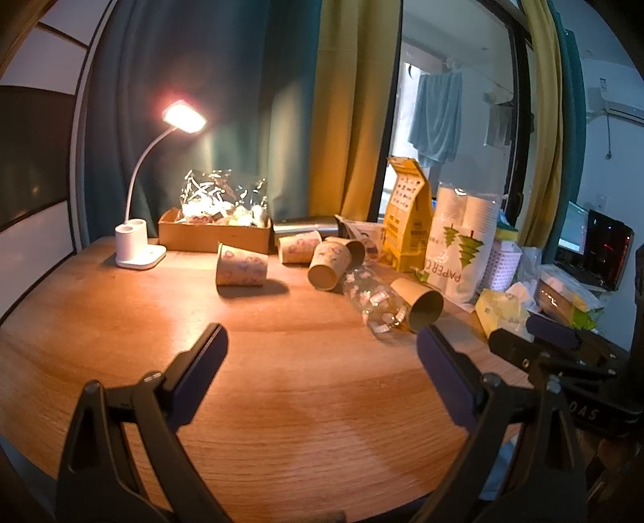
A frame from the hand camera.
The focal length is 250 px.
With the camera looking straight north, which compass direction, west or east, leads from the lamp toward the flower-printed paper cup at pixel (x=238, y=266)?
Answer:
east
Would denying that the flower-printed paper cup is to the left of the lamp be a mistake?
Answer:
no
